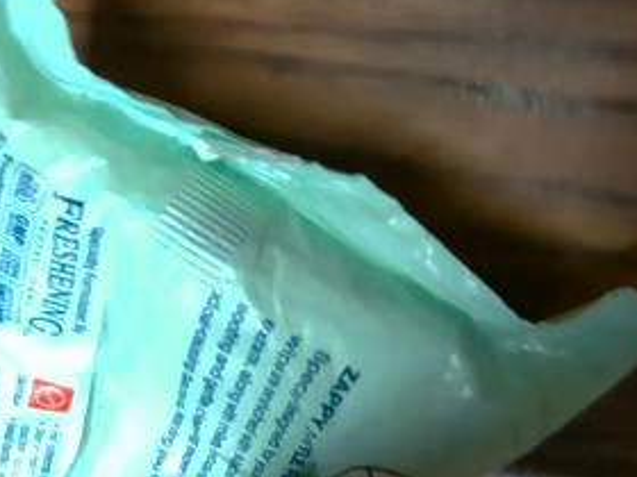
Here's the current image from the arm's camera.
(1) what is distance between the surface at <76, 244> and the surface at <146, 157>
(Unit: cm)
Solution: ~1.3 cm
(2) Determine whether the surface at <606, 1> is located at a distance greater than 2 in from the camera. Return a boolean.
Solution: True
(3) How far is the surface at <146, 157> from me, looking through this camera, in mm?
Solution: ~83 mm
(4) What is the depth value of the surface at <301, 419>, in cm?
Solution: ~8.0 cm
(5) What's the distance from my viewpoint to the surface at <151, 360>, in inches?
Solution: ~3.3 in
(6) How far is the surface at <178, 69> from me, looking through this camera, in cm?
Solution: ~9.8 cm
